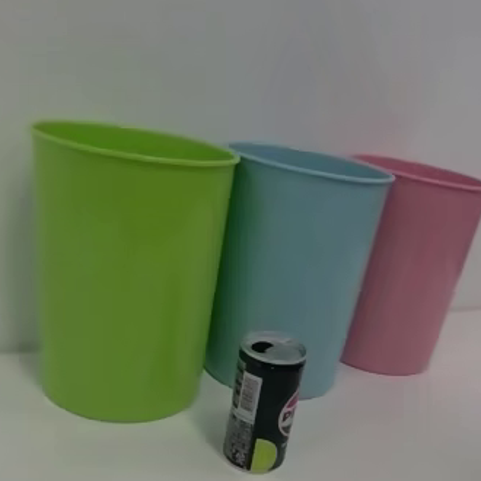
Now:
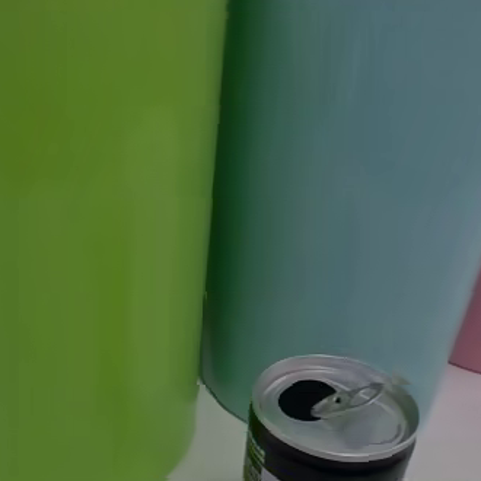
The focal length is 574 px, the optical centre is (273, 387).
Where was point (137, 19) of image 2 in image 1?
[202, 199]
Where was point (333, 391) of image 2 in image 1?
[273, 345]
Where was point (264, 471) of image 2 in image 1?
[245, 372]
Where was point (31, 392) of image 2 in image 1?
[138, 347]
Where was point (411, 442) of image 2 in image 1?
[303, 359]
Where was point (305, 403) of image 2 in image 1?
[262, 348]
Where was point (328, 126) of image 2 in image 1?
[275, 235]
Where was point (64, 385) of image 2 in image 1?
[153, 345]
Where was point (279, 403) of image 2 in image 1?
[251, 347]
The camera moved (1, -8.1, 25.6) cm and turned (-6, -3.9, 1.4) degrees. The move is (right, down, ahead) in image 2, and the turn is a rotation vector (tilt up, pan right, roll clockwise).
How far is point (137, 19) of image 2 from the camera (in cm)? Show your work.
In image 1: (202, 199)
Lens distortion: small
With the camera's turn undone = (202, 199) rotated by (6, 3.9, -1.4) degrees = (234, 133)
Disparity in y = 133 - 19 = 114 px
Pixels from centre = 133 - 387 = -254 px
Depth = (focal length × move down - pixels from centre × move ahead) / disparity = (574 × (-8.1) - (-254) × 25.6) / 114 = (-4649.4 - (-6502.4)) / 114 = 1853 / 114 = 16.3 cm
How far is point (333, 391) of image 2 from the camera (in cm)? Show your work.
In image 1: (273, 345)
Lens distortion: small
With the camera's turn undone = (273, 345) rotated by (6, 3.9, -1.4) degrees = (311, 283)
Disparity in y = 283 - 391 = -108 px
Pixels from centre = 283 - 387 = -104 px
Depth = (focal length × move down - pixels from centre × move ahead) / disparity = (574 × (-8.1) - (-104) × 25.6) / (-108) = (-4649.4 - (-2662.4)) / (-108) = -1987 / (-108) = 18.4 cm
